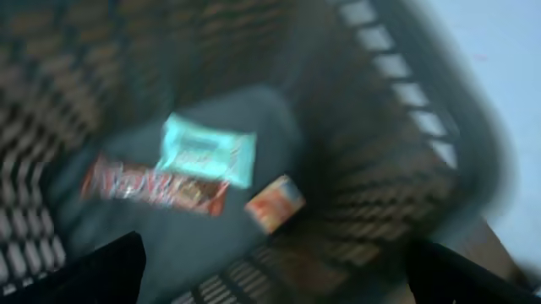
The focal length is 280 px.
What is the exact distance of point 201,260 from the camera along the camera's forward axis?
36.5cm

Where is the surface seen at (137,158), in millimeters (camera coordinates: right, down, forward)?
(-187, 8, 379)

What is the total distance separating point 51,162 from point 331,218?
0.356 meters

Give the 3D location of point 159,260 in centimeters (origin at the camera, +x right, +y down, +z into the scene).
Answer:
(-14.6, 14.0, 35.2)

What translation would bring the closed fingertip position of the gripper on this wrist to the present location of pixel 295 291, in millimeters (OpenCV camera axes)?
(21, 89, 145)

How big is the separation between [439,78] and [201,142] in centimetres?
30.8

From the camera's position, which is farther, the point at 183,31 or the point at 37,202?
the point at 37,202

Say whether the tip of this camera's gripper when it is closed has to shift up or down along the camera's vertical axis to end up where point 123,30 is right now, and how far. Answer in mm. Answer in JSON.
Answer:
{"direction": "up", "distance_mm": 137}

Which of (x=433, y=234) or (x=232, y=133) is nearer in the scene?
(x=433, y=234)

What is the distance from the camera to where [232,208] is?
1.303 ft

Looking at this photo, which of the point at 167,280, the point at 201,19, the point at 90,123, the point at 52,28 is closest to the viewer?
the point at 52,28

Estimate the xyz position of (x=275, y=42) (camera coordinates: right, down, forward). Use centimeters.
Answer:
(0.5, -14.9, 37.2)

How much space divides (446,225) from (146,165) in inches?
14.02

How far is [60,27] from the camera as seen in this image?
7.90 inches

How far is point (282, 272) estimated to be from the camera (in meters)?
0.287

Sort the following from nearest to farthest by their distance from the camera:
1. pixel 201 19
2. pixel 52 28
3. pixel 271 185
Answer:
pixel 52 28, pixel 201 19, pixel 271 185

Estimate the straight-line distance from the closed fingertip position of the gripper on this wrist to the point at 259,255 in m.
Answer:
0.277

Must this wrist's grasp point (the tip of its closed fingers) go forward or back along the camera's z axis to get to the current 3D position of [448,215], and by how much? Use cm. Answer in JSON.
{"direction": "forward", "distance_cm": 14.0}

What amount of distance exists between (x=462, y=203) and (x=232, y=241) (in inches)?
10.90

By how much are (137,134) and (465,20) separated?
55.1 centimetres

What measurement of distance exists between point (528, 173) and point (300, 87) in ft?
1.426

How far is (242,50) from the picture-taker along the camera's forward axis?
0.350m

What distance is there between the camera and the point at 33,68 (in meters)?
0.219

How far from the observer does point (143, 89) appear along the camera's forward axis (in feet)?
1.037

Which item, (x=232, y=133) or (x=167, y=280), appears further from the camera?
(x=232, y=133)

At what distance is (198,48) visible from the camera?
30.3 centimetres

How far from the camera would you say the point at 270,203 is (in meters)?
0.391
